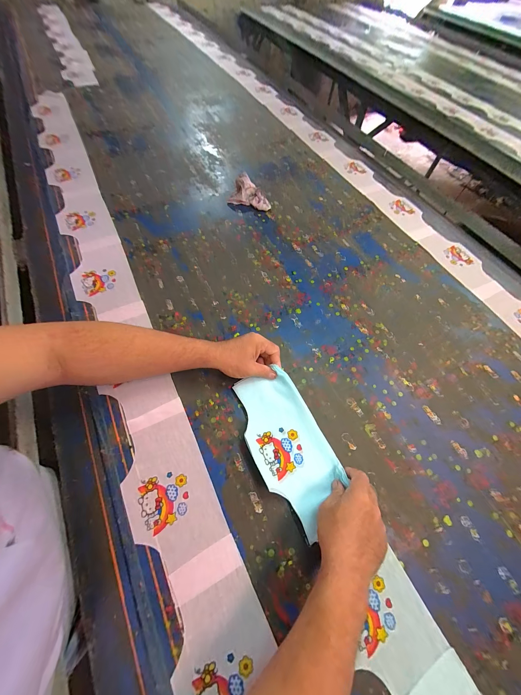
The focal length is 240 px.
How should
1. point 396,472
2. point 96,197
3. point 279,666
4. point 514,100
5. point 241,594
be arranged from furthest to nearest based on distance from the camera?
point 514,100 → point 96,197 → point 396,472 → point 241,594 → point 279,666

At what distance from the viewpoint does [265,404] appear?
46.5 cm

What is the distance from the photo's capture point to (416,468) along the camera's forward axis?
1.447 ft

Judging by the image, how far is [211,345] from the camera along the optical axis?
1.423ft

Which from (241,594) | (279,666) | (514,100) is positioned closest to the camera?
(279,666)

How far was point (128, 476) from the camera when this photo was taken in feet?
1.328

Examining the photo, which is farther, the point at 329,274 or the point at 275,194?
the point at 275,194

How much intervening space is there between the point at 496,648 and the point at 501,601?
5.8 centimetres

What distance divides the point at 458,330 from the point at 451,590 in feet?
1.670

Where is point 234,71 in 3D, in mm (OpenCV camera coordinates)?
(-125, -1331, 1150)

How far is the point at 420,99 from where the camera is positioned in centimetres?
123.0

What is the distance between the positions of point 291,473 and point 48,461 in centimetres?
43.3

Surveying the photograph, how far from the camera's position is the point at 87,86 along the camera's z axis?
1070 millimetres

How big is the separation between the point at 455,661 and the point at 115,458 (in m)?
0.583

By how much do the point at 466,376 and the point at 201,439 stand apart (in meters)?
0.588

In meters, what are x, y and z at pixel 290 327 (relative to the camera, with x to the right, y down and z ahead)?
(0.071, -0.047, 0.565)

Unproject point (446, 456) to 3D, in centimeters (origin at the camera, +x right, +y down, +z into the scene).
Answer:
(35.5, 20.9, 45.4)

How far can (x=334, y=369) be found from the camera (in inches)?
20.54

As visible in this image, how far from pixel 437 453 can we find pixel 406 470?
7.4 centimetres

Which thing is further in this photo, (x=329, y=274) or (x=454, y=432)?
(x=329, y=274)

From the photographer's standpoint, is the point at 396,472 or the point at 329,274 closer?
the point at 396,472

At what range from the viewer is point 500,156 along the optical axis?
1037mm

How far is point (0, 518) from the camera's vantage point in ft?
0.840
